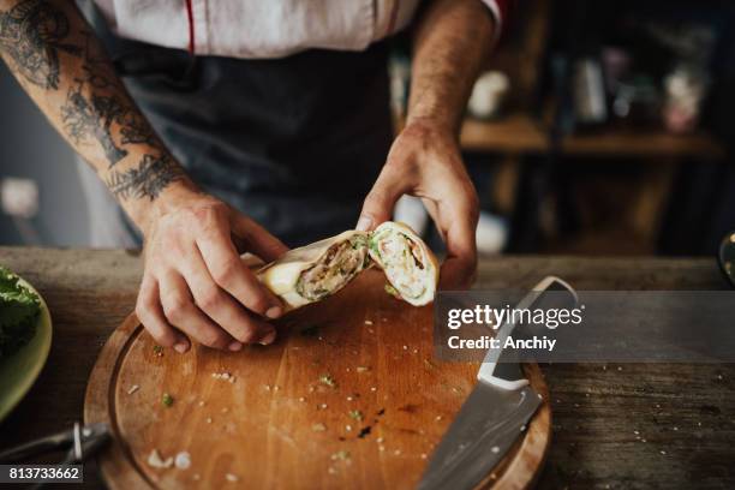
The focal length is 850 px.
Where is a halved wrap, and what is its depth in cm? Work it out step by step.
Pixel: (316, 269)
Edges: (269, 288), (366, 246)
Size in pixels = √((366 - 269)² + (288 - 246)²) = 106 px
True size ≈ 10.1 cm
Distance from the camera = focal length · true size / size in pixels = 850 · 10.1 / 106 = 81.0 cm
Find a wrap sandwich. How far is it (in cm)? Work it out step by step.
Pixel: (350, 262)
Edges: (258, 276), (434, 257)
Size in pixels = √((434 - 258)² + (276 - 257)²) = 177 px
True size ≈ 16.9 cm
Distance from the camera = focal length · true size / size in pixels = 850 · 16.9 / 177 = 81.2 cm
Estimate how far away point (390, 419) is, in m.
0.735
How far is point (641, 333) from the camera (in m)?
0.846
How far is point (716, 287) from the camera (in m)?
0.918
